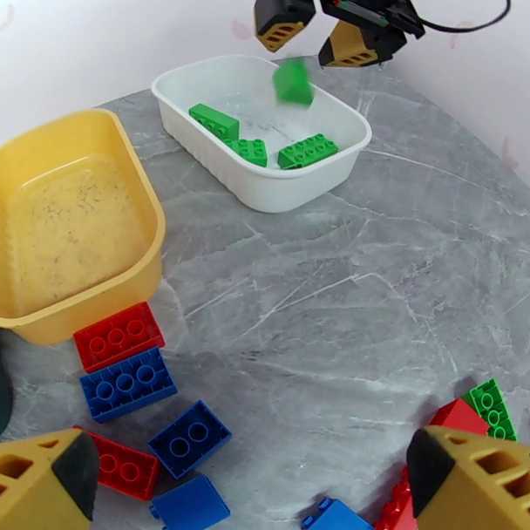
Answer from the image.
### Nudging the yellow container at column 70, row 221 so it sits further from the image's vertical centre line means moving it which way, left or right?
Left.

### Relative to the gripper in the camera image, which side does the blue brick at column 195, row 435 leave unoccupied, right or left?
Right.

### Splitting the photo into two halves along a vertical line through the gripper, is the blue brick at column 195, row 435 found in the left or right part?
Left.

